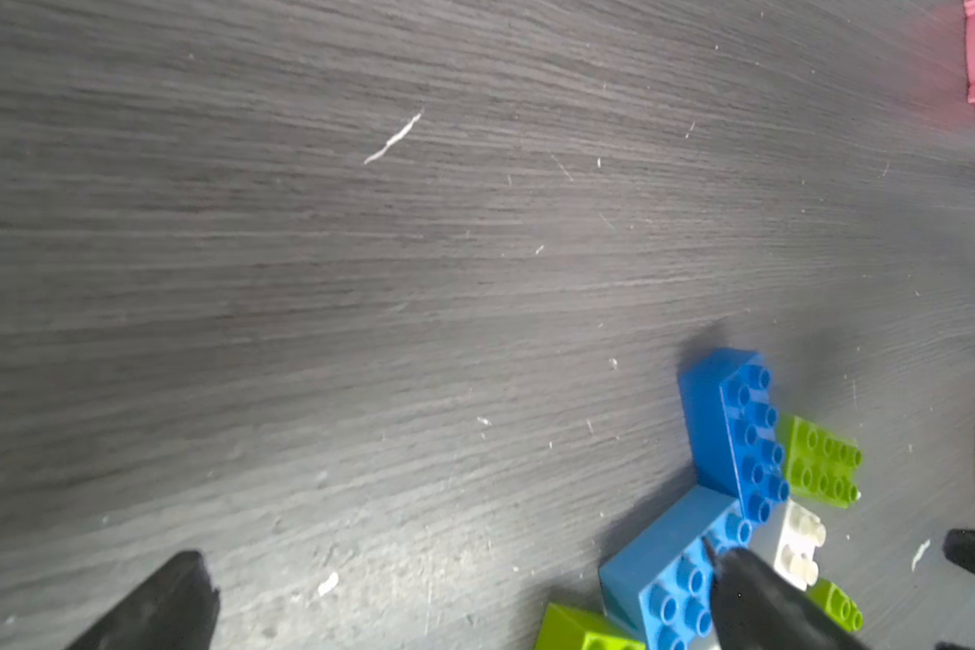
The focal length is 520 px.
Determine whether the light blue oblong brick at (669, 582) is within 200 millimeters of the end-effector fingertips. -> Yep
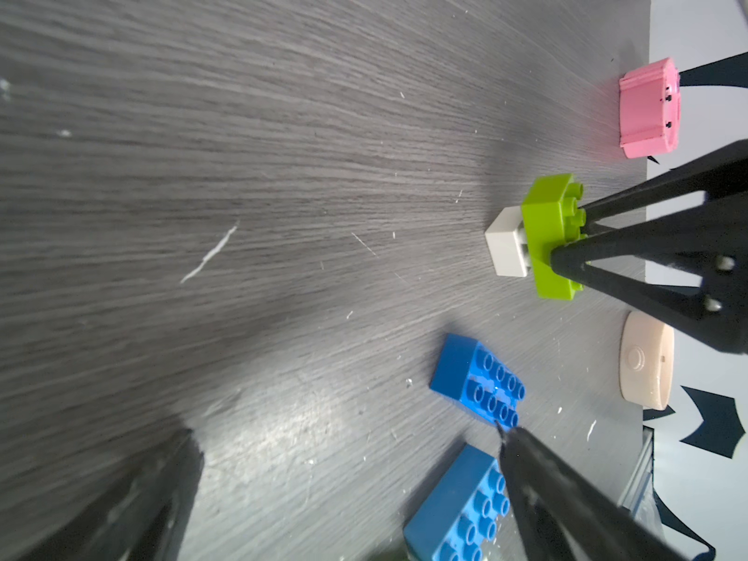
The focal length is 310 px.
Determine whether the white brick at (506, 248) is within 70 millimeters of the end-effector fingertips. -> Nope
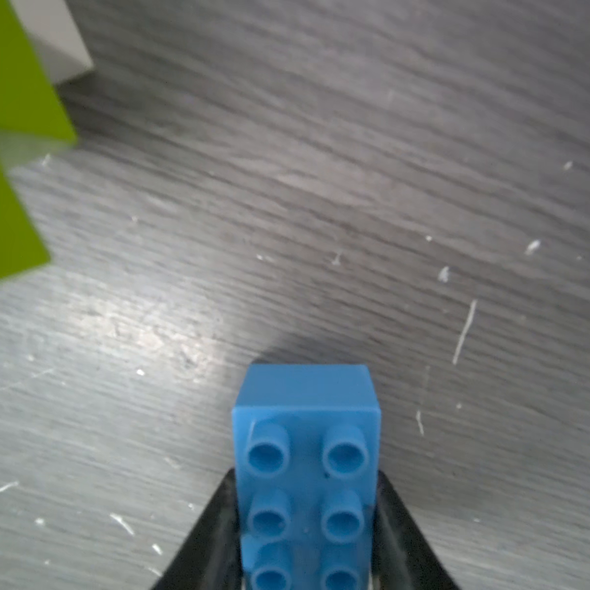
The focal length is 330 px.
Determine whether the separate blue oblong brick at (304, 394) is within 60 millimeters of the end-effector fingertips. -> Yep
